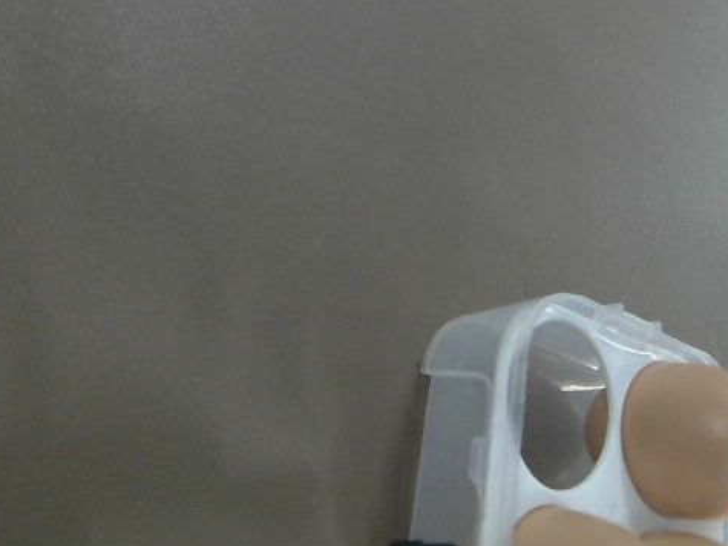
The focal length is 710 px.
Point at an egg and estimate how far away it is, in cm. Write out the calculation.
Location: (708, 444)
Endpoints: (710, 367), (710, 519)
Apparent span = 519 - 367 = 152 px
Actual span ~ 3.9 cm
Distance = focal length * actual span / apparent span = 710 * 3.9 / 152 = 18.2 cm
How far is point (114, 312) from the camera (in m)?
0.15
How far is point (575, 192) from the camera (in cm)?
26.2
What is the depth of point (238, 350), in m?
0.17
